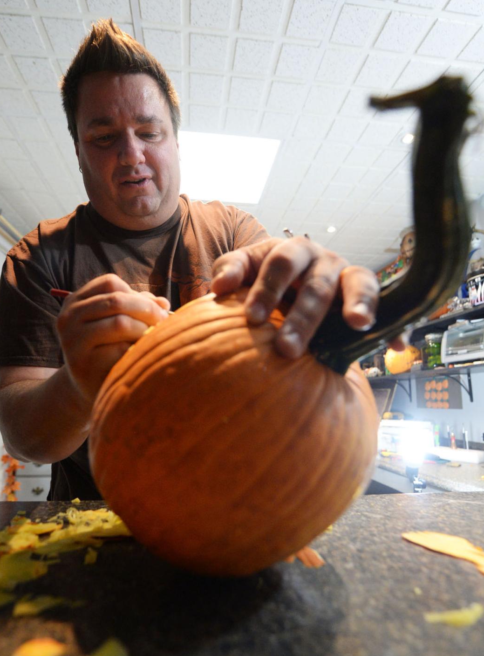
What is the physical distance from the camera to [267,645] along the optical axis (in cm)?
30

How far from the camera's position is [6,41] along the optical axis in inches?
88.1

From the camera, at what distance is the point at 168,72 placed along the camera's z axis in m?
2.48

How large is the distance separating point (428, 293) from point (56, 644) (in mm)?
373

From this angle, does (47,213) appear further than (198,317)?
Yes

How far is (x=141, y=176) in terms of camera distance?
42.0 inches

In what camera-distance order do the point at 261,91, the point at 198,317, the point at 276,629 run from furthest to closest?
1. the point at 261,91
2. the point at 198,317
3. the point at 276,629

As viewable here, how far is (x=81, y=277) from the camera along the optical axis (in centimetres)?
110

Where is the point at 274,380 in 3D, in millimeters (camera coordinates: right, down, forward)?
(26, 42, 346)

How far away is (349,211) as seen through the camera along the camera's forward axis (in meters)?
4.31

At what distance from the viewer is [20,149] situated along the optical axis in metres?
3.23

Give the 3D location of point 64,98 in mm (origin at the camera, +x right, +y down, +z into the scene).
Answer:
(-486, -629, 1162)

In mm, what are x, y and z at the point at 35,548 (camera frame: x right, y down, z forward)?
(-229, 243, 476)

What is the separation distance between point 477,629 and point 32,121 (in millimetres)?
3459

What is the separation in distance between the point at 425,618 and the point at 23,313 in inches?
39.0

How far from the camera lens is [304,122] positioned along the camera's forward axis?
2.94 meters

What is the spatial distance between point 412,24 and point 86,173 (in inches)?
77.4

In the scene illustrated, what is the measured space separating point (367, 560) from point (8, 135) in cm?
356

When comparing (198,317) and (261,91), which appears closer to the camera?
(198,317)

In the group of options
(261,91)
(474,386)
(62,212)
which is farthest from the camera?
(62,212)

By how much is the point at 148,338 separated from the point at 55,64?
2.68 m

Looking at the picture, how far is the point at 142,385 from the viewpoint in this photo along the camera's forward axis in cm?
37

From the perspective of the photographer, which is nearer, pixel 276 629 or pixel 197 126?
pixel 276 629
